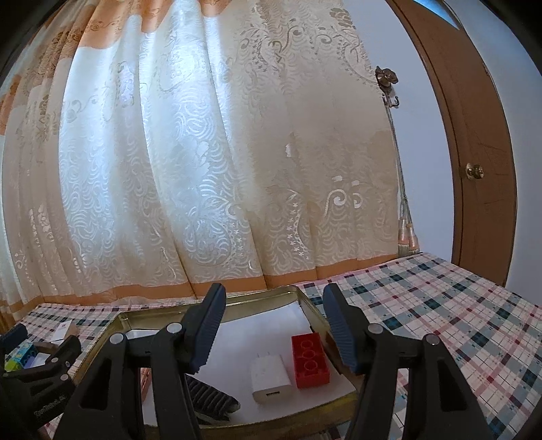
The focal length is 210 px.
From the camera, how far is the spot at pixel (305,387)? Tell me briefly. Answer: It's about 15.9 cm away.
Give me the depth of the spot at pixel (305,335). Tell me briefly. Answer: About 21.5 cm.
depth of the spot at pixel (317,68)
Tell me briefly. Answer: 29.4 cm.
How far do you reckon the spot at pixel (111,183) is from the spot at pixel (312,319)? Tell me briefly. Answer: About 45.7 cm, straight-line.
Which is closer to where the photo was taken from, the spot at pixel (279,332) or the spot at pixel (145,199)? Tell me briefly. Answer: The spot at pixel (279,332) is nearer.
